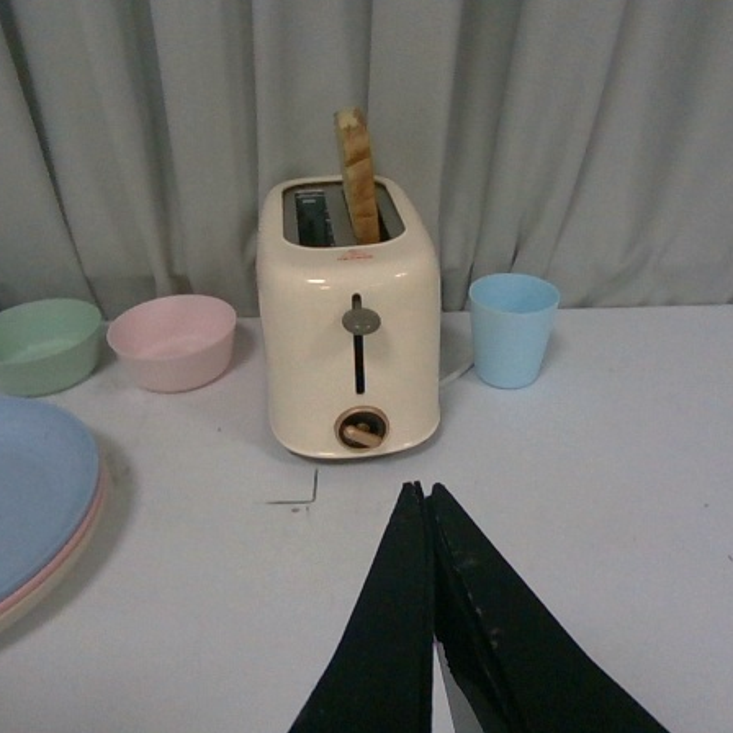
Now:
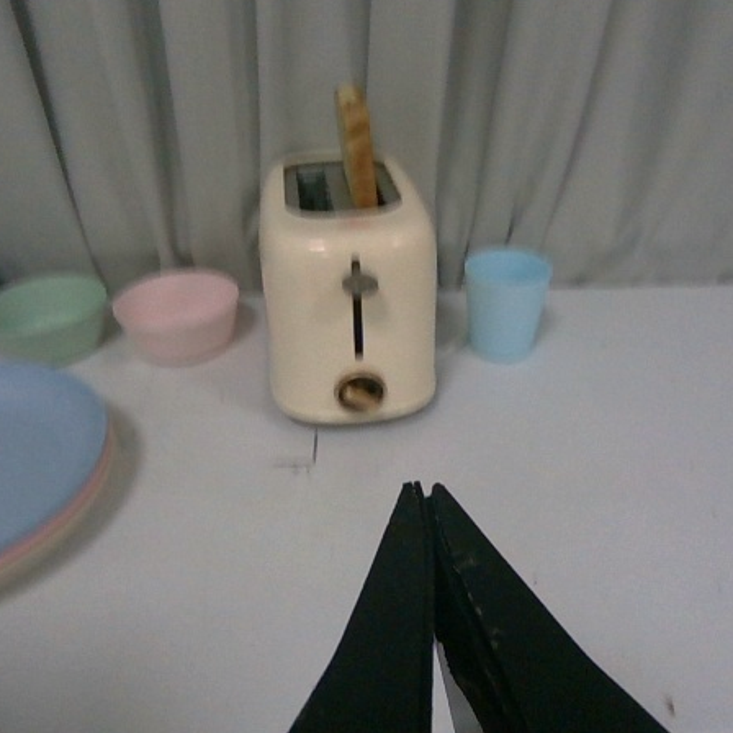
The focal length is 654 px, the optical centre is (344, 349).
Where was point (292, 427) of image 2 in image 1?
[291, 462]
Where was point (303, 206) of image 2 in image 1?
[302, 234]
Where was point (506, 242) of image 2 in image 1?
[511, 266]
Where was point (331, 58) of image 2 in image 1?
[331, 78]
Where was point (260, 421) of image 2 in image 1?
[259, 455]
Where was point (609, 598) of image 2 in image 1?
[624, 652]
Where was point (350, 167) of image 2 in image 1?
[351, 194]
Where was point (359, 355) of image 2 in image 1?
[360, 392]
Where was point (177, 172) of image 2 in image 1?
[173, 194]
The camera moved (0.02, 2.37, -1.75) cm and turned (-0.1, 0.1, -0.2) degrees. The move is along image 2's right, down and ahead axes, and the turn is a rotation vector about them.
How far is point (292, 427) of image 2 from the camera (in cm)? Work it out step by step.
Match in image 1: (291, 462)
Lens distortion: small
With the camera's turn undone = (291, 462) rotated by (0.1, -0.1, 0.2) degrees = (289, 461)
Disparity in y = 461 − 427 = 34 px
Pixels from centre = 461 − 349 = 112 px
Depth = (focal length × move down − pixels from centre × move ahead) / disparity = (654 × 2.37 − 112 × (-1.75)) / 34 = (1549.98 − (-196)) / 34 = 1745.98 / 34 = 51.4 cm
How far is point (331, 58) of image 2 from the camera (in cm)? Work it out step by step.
Match in image 1: (331, 78)
Lens distortion: small
With the camera's turn undone = (331, 78) rotated by (0.1, -0.1, 0.2) degrees = (331, 77)
Disparity in y = 77 − 58 = 19 px
Pixels from centre = 77 − 349 = -272 px
Depth = (focal length × move down − pixels from centre × move ahead) / disparity = (654 × 2.37 − (-272) × (-1.75)) / 19 = (1549.98 − 476) / 19 = 1073.98 / 19 = 56.5 cm
